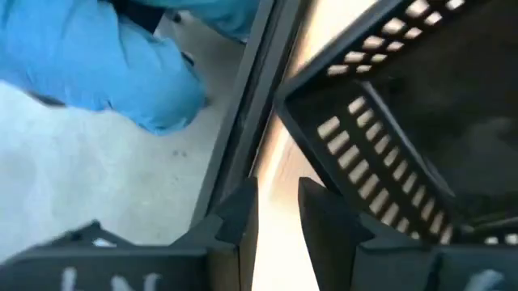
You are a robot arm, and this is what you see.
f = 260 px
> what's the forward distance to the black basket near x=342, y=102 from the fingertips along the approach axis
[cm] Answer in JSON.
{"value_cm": 1.8}
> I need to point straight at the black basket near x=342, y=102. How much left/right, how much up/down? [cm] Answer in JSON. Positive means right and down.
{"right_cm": 2.6, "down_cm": -3.3}
